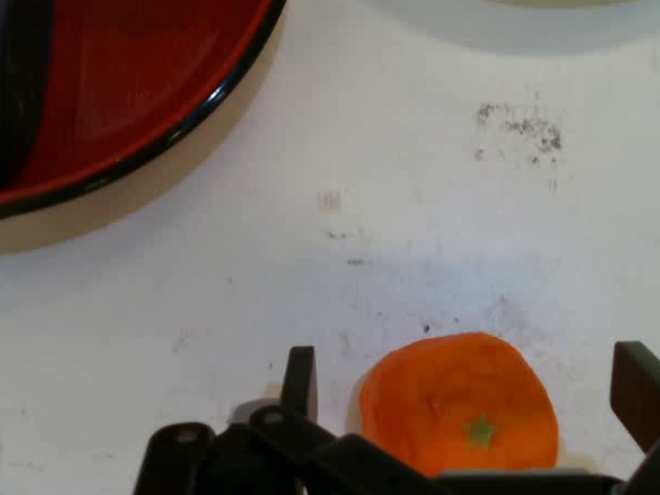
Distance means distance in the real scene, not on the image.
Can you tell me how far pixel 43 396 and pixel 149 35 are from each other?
0.484ft

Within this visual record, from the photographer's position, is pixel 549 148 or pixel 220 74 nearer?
pixel 220 74

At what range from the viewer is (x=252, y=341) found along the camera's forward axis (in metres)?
0.249

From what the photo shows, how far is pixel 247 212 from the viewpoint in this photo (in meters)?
0.260

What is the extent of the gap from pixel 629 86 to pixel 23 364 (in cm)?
25.8

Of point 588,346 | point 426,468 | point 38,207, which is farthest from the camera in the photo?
point 588,346

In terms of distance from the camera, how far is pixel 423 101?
268 mm

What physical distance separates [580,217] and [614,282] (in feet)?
0.090

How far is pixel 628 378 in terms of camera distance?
0.525ft

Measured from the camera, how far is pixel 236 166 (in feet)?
0.865

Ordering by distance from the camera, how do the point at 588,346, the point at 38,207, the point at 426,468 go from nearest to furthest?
the point at 426,468 < the point at 38,207 < the point at 588,346

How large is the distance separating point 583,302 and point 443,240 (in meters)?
0.057

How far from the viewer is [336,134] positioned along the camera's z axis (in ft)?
0.872

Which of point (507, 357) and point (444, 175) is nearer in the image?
point (507, 357)

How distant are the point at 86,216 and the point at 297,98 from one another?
0.312 feet

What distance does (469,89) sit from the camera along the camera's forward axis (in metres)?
0.268

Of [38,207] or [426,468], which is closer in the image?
[426,468]

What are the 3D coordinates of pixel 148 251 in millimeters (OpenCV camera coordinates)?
(-70, 2, 257)

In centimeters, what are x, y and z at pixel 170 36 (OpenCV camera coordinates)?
(-6.5, -8.6, 27.4)

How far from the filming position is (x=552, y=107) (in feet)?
0.873

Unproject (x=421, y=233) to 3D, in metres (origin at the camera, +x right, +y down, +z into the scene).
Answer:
(0.035, -0.006, 0.256)

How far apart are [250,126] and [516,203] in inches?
4.30

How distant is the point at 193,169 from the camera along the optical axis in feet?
0.866
